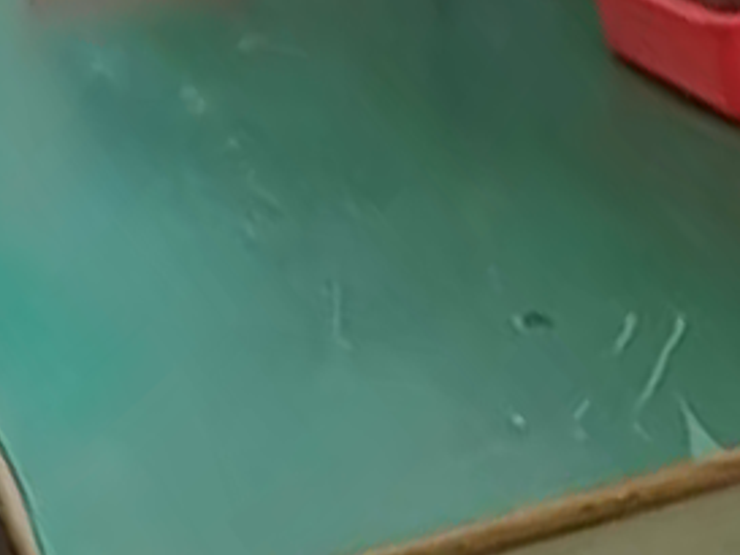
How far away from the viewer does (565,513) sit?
55.6 centimetres

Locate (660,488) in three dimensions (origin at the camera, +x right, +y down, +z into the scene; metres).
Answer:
(0.094, 0.069, 0.568)

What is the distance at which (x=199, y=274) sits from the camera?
77.1 centimetres

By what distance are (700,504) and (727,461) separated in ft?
0.056

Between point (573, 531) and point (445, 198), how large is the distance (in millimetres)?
260

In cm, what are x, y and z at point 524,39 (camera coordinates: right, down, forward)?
(13.1, -20.2, 148.3)

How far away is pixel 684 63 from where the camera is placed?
0.947m

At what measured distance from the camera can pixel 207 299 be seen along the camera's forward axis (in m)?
0.749

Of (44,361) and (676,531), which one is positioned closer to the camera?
(676,531)

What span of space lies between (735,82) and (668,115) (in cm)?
7.7

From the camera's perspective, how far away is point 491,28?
1505mm

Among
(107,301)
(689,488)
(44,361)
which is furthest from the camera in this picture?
(107,301)

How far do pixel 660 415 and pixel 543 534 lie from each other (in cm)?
8.2

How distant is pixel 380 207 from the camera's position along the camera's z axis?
0.793 m

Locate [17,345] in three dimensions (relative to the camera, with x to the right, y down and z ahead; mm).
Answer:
(-140, 27, 688)

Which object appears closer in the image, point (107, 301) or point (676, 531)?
point (676, 531)

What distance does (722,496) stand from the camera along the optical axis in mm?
585

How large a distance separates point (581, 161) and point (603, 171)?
14 millimetres

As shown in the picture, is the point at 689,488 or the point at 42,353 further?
the point at 42,353

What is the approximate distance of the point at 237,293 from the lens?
751 millimetres

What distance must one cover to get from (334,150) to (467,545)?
323mm

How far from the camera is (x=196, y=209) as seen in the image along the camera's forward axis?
849 millimetres

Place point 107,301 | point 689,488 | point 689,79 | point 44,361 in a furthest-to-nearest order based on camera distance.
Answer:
point 689,79
point 107,301
point 44,361
point 689,488
